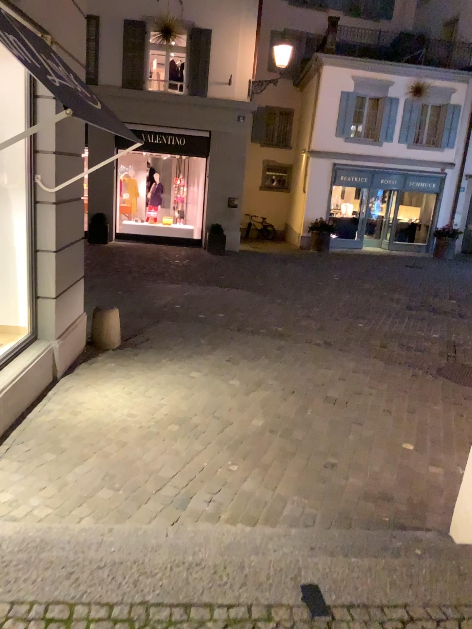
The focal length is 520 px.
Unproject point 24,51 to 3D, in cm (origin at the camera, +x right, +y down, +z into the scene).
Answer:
(-105, -128, 261)

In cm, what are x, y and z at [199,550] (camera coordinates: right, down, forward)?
(-15, 99, 213)

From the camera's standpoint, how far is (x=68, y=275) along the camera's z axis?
15.4ft

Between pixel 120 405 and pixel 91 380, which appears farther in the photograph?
pixel 91 380

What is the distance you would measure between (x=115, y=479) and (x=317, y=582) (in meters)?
1.58

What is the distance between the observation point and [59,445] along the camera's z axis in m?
3.49

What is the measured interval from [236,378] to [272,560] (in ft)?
9.63

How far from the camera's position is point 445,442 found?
13.4 ft

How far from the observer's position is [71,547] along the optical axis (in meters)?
1.97

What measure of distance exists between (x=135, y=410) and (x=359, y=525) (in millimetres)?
2032

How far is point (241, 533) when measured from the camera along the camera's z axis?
2400mm

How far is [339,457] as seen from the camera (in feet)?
12.2

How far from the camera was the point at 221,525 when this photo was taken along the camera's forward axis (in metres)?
2.56

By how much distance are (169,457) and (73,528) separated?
1.21 metres

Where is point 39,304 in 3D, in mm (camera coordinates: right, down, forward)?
(-1662, -25, 4430)

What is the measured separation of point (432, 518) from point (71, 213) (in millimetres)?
3534

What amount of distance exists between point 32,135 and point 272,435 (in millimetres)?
3041

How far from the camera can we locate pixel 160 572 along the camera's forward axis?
6.22 ft

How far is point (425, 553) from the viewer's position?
2158 millimetres

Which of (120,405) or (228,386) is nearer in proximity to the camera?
(120,405)
